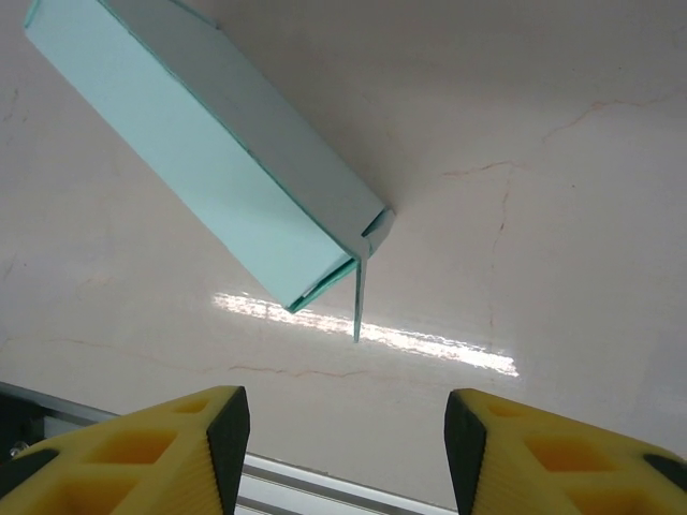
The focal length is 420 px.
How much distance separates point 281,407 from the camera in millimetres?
290

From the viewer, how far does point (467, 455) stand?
0.08m

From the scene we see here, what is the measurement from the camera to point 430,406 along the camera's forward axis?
26.8 centimetres

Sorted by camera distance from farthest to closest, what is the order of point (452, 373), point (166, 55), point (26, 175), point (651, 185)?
point (26, 175) → point (452, 373) → point (651, 185) → point (166, 55)

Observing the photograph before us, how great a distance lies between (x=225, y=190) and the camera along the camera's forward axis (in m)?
0.15

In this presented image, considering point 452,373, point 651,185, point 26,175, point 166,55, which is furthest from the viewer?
point 26,175

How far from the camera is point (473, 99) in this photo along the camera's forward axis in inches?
8.83

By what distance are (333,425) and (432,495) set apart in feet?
0.27

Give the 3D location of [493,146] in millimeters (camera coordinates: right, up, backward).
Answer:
(82, 60, -228)

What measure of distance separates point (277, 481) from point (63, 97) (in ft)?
0.98

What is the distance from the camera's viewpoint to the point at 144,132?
0.15m

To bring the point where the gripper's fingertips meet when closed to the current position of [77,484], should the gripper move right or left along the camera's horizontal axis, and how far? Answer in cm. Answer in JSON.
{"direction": "left", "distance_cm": 3.8}

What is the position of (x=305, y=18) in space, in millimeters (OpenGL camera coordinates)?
(-20, 132, -232)

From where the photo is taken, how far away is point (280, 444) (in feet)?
0.98

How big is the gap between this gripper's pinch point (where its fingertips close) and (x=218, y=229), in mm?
91

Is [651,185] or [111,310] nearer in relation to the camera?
[651,185]

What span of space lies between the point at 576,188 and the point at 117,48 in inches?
8.75

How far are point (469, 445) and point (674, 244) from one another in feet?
0.70

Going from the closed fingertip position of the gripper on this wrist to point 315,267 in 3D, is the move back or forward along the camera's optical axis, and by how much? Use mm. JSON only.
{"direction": "forward", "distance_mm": 58}

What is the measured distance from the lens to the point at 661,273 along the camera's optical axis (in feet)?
0.74

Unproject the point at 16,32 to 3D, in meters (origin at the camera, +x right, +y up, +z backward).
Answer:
(-0.207, 0.143, -0.267)

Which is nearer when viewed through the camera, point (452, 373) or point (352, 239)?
point (352, 239)

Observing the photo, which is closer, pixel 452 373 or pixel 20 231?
pixel 452 373

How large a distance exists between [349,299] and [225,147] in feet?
0.46

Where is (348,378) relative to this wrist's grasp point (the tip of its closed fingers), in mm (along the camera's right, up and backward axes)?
(3, -45, -181)

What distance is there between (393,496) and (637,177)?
0.25m

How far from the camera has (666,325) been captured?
0.756ft
